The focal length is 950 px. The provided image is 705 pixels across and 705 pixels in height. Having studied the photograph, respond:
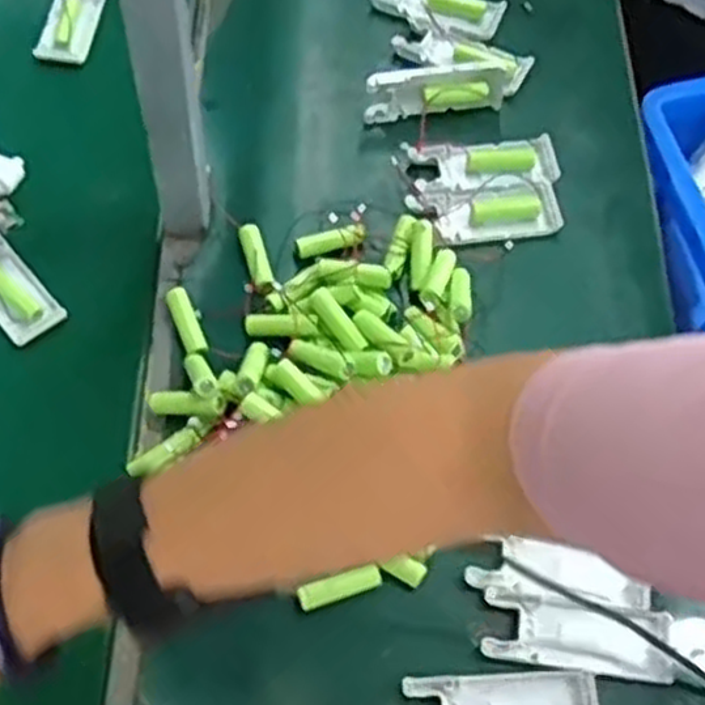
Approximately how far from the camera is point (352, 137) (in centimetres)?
74.0

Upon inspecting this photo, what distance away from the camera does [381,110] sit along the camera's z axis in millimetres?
739

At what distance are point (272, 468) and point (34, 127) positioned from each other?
0.509 metres

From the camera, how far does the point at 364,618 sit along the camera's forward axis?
21.23 inches

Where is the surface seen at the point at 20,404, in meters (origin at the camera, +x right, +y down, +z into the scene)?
(-0.223, 0.035, 0.626)

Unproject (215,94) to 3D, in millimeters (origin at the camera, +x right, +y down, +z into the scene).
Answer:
(-108, -203, 748)

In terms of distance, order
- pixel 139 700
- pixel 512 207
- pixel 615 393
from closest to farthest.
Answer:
pixel 615 393 < pixel 139 700 < pixel 512 207

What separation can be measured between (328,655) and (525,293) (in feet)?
0.948

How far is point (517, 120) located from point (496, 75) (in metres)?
0.039

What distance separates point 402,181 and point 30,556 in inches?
17.01

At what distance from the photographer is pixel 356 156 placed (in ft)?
2.412

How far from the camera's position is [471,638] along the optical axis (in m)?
0.545

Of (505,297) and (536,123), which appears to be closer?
(505,297)

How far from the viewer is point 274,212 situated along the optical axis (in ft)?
2.292

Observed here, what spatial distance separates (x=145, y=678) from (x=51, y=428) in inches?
7.36

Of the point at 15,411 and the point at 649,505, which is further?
the point at 15,411

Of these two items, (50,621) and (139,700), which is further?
(139,700)

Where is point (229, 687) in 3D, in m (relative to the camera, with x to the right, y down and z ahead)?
(-0.068, 0.186, 0.518)

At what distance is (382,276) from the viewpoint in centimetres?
63.6

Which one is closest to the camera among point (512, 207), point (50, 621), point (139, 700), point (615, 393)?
point (615, 393)

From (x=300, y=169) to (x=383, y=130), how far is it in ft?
0.256

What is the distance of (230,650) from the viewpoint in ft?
1.726

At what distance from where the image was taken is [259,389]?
22.87 inches
